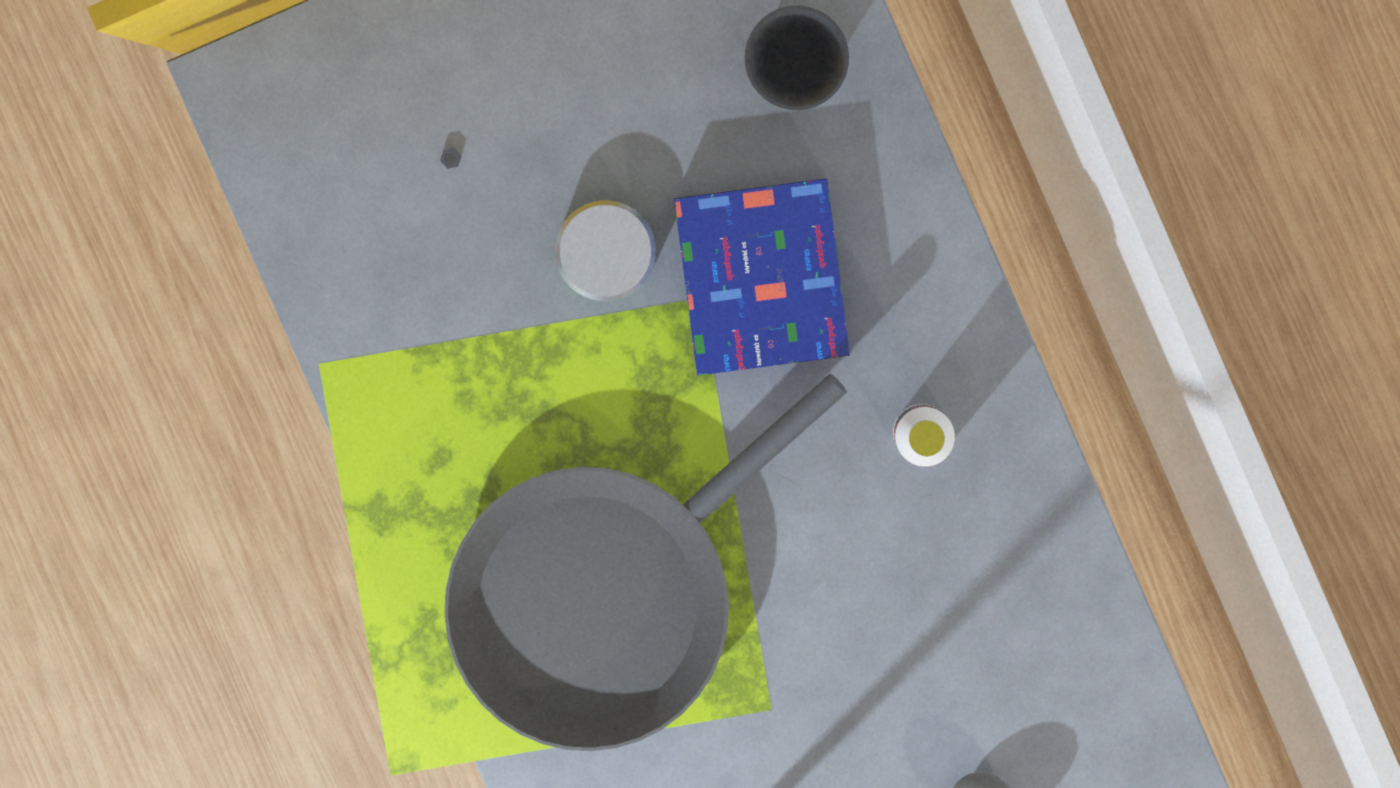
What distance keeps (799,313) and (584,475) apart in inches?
8.93

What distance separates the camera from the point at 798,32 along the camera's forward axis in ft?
16.071

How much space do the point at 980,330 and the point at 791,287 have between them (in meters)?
0.169

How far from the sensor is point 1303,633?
15.659 feet

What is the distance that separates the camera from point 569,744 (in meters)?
4.880

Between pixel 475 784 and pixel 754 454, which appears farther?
pixel 475 784

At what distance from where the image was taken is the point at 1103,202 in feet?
16.102

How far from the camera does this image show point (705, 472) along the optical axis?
4915mm

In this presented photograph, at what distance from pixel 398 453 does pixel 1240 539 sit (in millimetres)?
744

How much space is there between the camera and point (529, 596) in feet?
16.124

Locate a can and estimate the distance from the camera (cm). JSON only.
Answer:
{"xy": [605, 250], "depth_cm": 487.4}

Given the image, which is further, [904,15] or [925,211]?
[904,15]

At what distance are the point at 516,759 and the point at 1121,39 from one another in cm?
120.1

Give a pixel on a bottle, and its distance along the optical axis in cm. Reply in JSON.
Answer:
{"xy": [923, 435], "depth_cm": 479.2}

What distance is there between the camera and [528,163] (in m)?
4.907

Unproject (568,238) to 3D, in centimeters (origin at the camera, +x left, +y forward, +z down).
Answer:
(11.1, 487.4, -13.1)

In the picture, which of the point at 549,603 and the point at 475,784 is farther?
the point at 475,784

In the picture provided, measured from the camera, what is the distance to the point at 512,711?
4.892 meters

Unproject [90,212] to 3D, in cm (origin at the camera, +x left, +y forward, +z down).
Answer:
(60.6, 575.3, -18.0)
